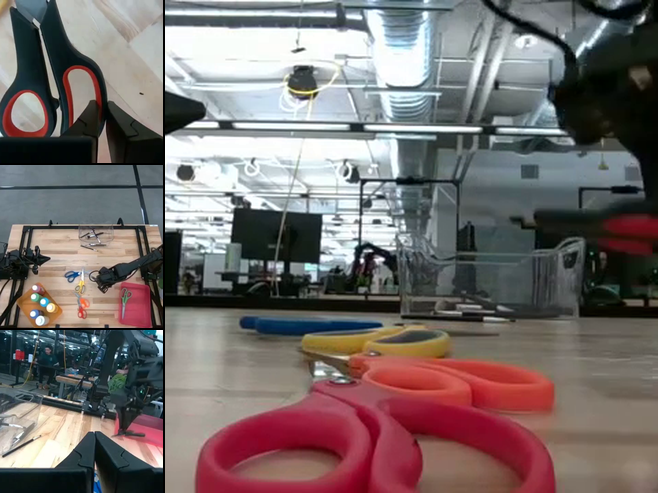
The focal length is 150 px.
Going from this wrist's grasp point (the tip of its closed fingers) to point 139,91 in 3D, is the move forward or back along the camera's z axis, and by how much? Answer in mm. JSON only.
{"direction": "forward", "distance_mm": 56}

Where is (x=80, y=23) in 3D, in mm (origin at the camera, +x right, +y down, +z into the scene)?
(-1, -62, 157)

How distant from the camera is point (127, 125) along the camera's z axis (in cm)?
6.6

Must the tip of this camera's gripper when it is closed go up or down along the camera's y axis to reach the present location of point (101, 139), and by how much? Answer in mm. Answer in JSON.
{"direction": "down", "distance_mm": 55}

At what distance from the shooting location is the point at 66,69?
0.291ft

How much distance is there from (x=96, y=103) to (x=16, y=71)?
0.406 ft

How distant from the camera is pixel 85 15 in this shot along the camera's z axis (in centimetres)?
15.4

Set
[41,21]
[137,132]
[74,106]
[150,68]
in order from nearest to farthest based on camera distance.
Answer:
[137,132] → [41,21] → [150,68] → [74,106]

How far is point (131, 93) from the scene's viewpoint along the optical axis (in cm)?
16.7

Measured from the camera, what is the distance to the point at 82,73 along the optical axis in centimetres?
16.8

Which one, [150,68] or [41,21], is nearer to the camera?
[41,21]

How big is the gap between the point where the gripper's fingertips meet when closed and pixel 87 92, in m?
0.065

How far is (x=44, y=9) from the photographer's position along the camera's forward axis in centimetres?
7.9

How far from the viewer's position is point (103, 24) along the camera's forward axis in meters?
0.154

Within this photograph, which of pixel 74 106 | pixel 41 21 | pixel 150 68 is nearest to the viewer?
pixel 41 21

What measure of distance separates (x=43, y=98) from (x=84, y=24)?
0.099 meters

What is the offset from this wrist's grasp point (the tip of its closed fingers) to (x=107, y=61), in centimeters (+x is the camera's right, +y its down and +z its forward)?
(1.4, -4.1, 5.3)

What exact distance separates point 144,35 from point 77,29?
0.072 metres

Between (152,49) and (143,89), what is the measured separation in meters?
0.045

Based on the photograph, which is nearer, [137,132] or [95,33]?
[137,132]

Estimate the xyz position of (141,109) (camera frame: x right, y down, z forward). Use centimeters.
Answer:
(7.1, 3.3, 16.9)

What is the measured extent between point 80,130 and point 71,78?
0.365ft

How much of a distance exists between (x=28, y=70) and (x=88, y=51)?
3.43 inches

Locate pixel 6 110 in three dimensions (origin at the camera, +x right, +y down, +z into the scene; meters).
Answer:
(-0.048, 0.019, 0.097)

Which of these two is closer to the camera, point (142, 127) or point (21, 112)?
point (142, 127)

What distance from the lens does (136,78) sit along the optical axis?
0.530 ft

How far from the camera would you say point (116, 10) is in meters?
0.149
